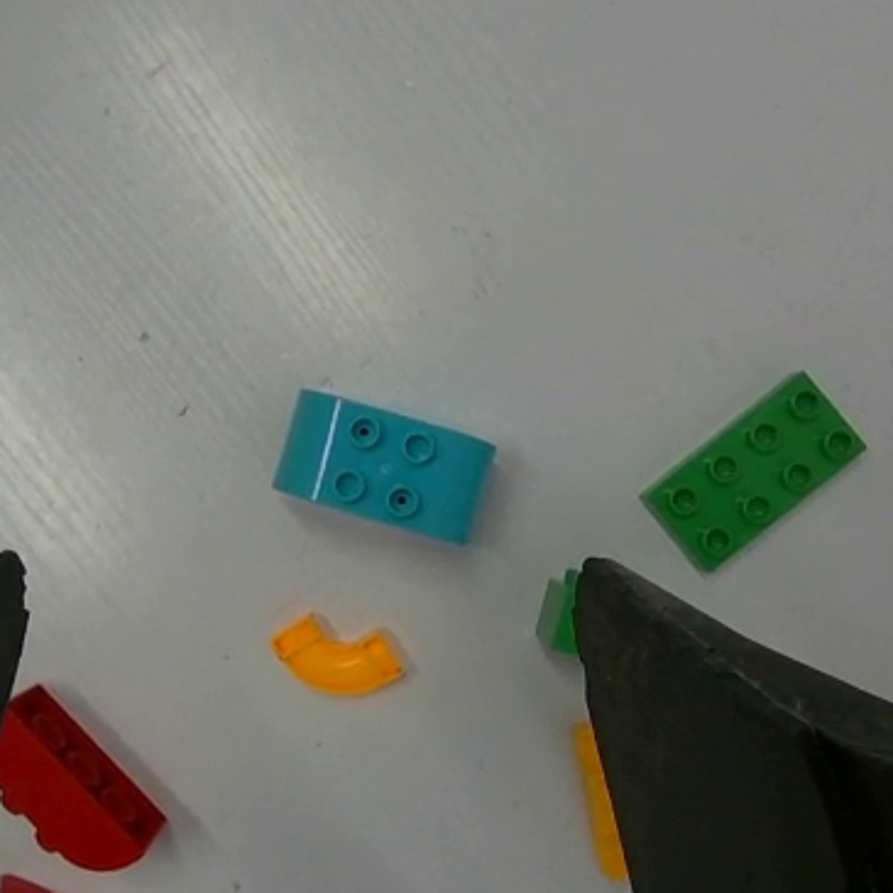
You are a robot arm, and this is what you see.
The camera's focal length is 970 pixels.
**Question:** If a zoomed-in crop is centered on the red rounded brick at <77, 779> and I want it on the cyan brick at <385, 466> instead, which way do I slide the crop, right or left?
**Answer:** Right.

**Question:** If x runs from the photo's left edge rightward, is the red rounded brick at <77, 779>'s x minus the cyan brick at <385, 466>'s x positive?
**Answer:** No.

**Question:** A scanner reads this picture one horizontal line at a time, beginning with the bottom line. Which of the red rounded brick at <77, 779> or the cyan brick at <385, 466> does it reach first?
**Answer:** The red rounded brick.

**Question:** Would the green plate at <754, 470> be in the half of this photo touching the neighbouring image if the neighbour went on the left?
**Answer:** No.

